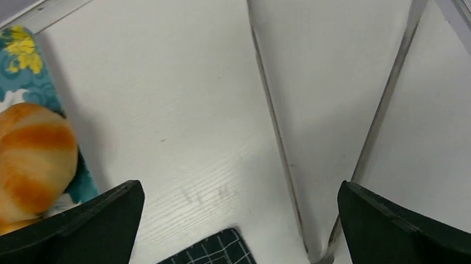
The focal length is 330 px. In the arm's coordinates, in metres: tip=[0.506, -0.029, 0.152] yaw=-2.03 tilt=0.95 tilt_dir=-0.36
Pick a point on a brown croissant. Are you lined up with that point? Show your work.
Brown croissant: at (31, 151)
Spot straight below the gripper: (264, 180)
Gap right in the image ≈ -0.181 m
Gap up in the image ≈ 0.024 m
Image right, in the arm's axes = (cos(yaw), sin(yaw)) = (cos(-2.03), sin(-2.03)) = (-0.443, -0.896)
Image up, in the arm's axes = (-sin(yaw), cos(yaw)) = (0.896, -0.443)
Move = gap right × image right + gap up × image up = -0.181 × (-0.443, -0.896) + 0.024 × (0.896, -0.443) = (0.102, 0.152) m
Target = tip + move = (0.506, -0.029) + (0.102, 0.152) = (0.608, 0.123) m
Length of the move = √(0.102² + 0.152²) = 0.183 m
Lined up (within 0.02 m)? 0.183 ≥ 0.02, so no
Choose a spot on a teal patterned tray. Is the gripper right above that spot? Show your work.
Teal patterned tray: at (12, 75)
Spot straight below the gripper: (264, 180)
Gap right in the image ≈ -0.258 m
Gap up in the image ≈ 0.108 m
Image right, in the arm's axes = (cos(yaw), sin(yaw)) = (cos(-2.03), sin(-2.03)) = (-0.443, -0.896)
Image up, in the arm's axes = (-sin(yaw), cos(yaw)) = (0.896, -0.443)
Move = gap right × image right + gap up × image up = -0.258 × (-0.443, -0.896) + 0.108 × (0.896, -0.443) = (0.211, 0.183) m
Target = tip + move = (0.506, -0.029) + (0.211, 0.183) = (0.717, 0.154) m
Length of the move = √(0.211² + 0.183²) = 0.279 m
Lined up (within 0.02 m)? 0.279 ≥ 0.02, so no
